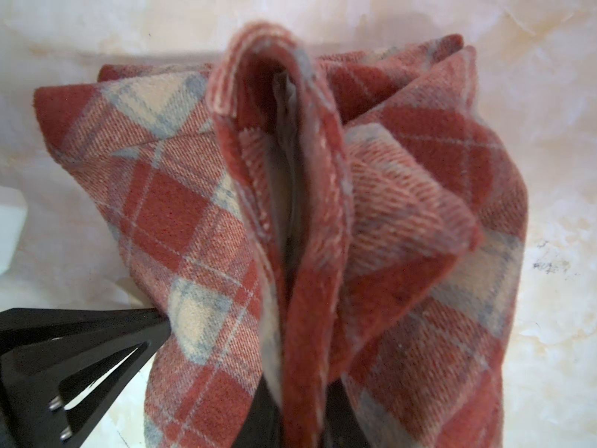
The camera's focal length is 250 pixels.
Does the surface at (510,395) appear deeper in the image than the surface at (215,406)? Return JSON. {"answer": true}
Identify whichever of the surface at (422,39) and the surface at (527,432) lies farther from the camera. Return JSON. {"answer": "surface at (527,432)"}
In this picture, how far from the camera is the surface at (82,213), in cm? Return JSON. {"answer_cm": 18.4}
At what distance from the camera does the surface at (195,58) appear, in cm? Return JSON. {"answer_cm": 16.7}
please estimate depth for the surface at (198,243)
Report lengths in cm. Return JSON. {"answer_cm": 16.1}
